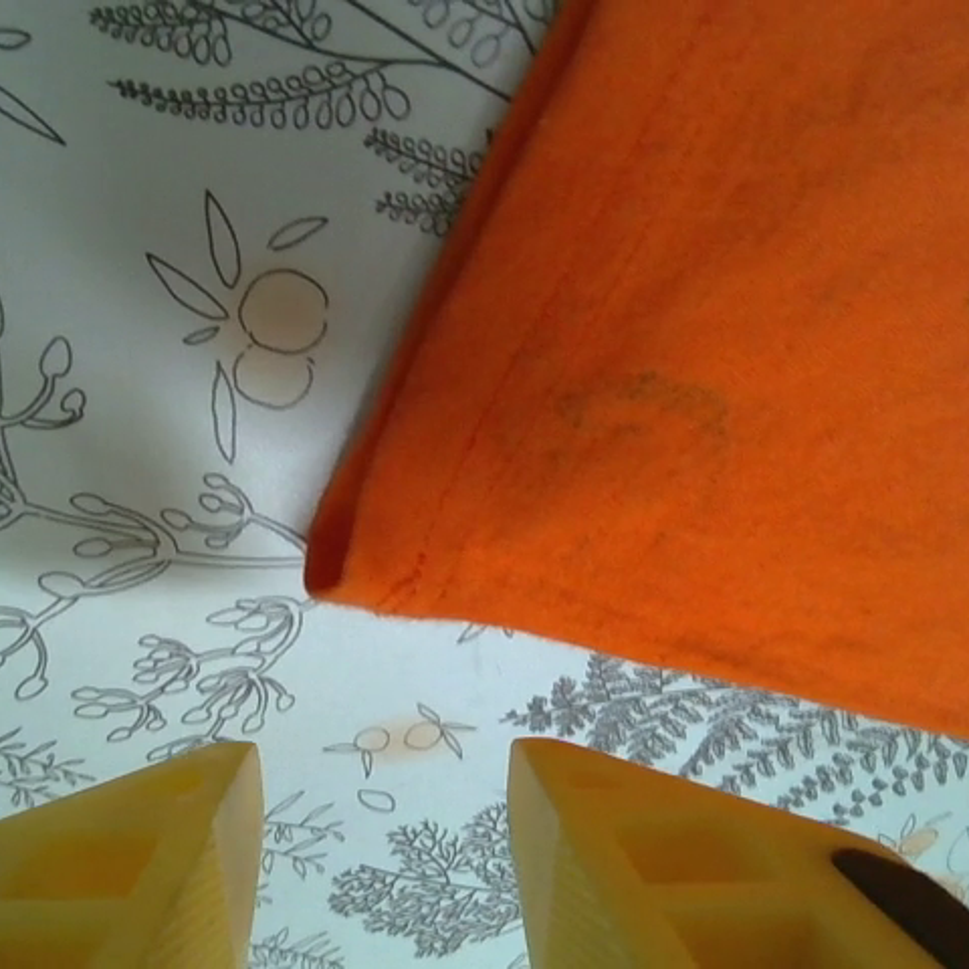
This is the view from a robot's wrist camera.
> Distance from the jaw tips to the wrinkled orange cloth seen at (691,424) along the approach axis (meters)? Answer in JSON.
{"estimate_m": 0.034}
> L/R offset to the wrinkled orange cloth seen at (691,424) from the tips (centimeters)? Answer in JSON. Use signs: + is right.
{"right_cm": 4.3}
